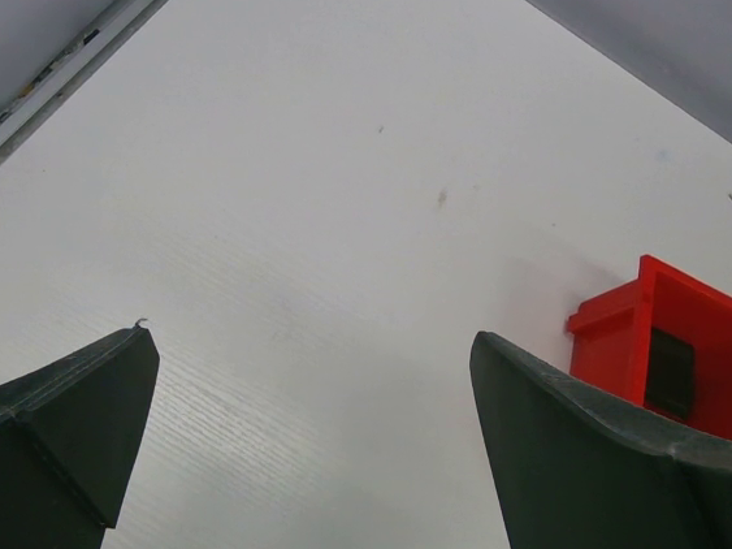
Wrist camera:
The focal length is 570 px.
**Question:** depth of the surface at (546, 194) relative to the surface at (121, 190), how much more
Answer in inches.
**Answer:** about 5.1 in

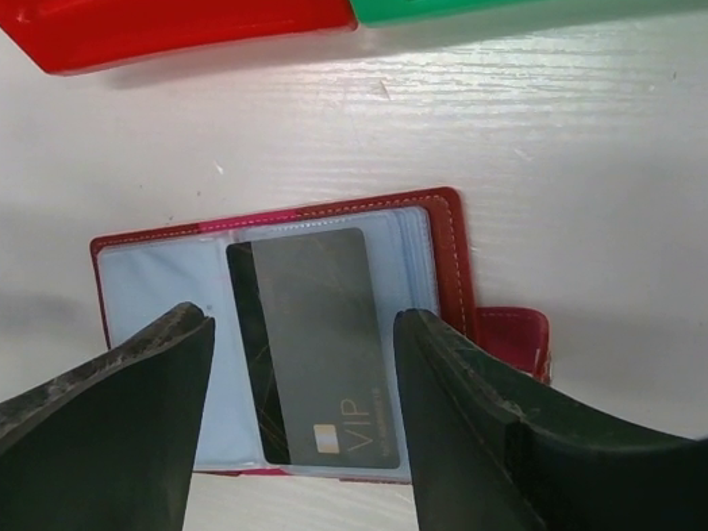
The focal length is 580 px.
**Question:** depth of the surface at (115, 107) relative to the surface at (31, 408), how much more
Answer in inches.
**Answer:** about 6.1 in

